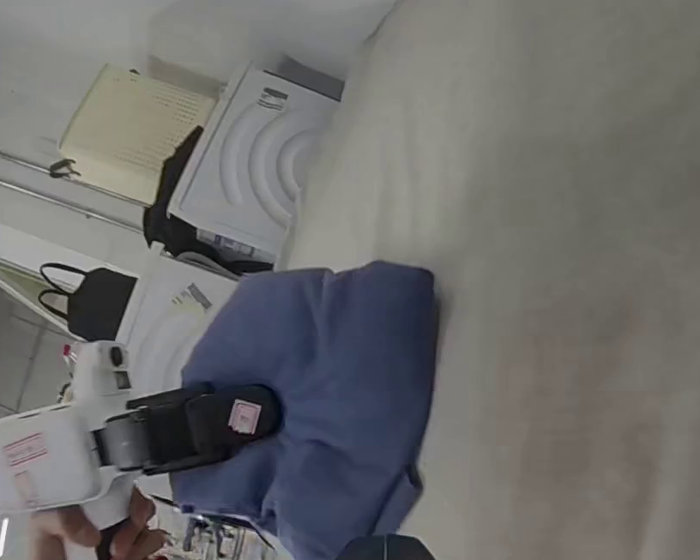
**Question:** What is the depth value of the spot at pixel (217,111)? Give it in m.
**Answer:** 1.332

**Question:** which of the spot at pixel (515,283) and the spot at pixel (504,87) does the camera see from farther away
**Answer:** spot at pixel (504,87)

**Question:** Along the viewing direction, how far away is the spot at pixel (559,70)? Give it in m.
**Answer:** 0.220

**Question:** I'd like the distance from the camera to the spot at pixel (63,491). Give it in m.
**Answer:** 0.266

**Question:** what depth is the spot at pixel (51,111) at
Give it in m.
**Answer:** 1.989

